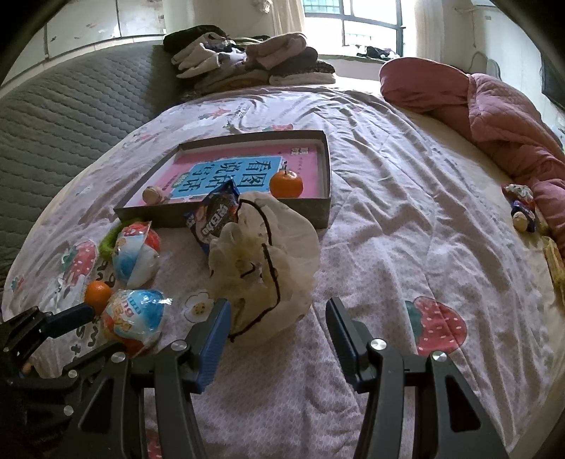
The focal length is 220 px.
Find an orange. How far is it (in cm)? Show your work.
Position in the image: (285, 184)
Edge pixels: (269, 183), (302, 183)
Span in pixels = 302 - 269 = 33 px
True span ≈ 3.7 cm
Depth = focal length · true span / span in pixels = 220 · 3.7 / 33 = 24.7 cm
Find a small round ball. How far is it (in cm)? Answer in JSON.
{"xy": [152, 195], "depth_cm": 27.0}
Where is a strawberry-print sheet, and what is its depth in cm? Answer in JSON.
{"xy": [420, 258], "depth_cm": 18.1}
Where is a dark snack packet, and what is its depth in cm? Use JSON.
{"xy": [216, 209], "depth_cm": 19.1}
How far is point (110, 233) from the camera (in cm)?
22.9
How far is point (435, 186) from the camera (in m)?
0.25
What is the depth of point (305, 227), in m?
0.14
